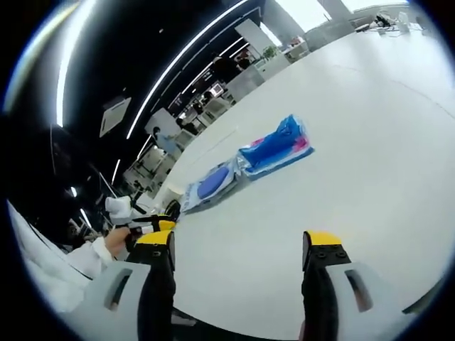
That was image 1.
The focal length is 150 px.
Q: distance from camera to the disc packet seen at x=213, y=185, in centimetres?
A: 33.3 cm
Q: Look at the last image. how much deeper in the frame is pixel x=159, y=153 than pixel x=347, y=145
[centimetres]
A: 474.8 cm
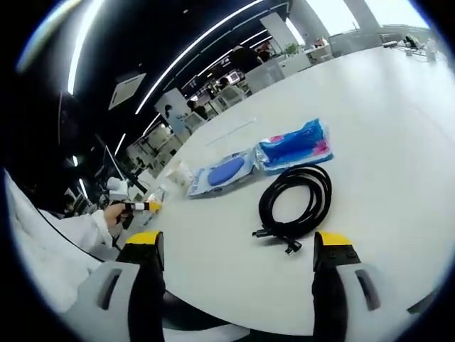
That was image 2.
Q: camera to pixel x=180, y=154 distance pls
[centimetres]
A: 92.3 cm
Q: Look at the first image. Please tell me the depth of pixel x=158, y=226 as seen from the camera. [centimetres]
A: 34.0 cm
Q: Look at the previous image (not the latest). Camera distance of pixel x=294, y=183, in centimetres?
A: 19.3 cm
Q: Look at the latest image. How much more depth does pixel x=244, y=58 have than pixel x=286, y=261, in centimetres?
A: 209.0 cm
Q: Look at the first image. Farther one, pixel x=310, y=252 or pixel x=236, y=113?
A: Pixel x=236, y=113
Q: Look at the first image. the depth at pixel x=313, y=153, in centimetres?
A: 20.1 cm
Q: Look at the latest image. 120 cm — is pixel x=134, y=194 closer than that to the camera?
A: No
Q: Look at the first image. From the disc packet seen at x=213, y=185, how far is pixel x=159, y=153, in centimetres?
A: 532.5 cm
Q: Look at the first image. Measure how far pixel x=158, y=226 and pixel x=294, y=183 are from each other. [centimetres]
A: 35.1 cm
